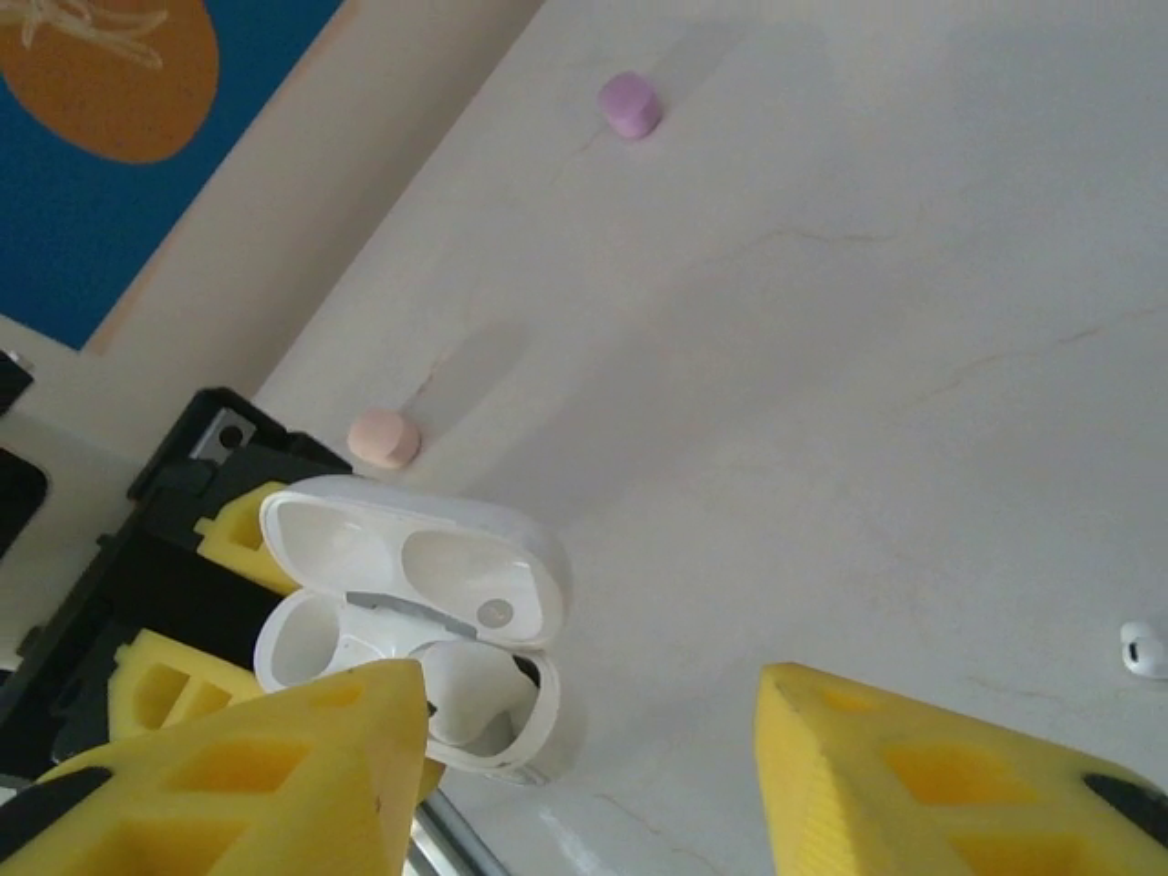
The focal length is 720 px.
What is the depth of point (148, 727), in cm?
12.8
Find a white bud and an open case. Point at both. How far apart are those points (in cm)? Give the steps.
White bud: at (1145, 648), depth: about 29.2 cm
Open case: at (411, 630), depth: about 12.0 cm
Difference across the image: about 26.6 cm
Depth difference = 29.2 - 12.0 = 17.2 cm
Total distance = sqrt(difference across the image^2 + depth difference^2) = sqrt(26.6^2 + 17.2^2) = 31.7 cm
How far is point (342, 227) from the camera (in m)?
0.744
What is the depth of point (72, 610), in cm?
14.8
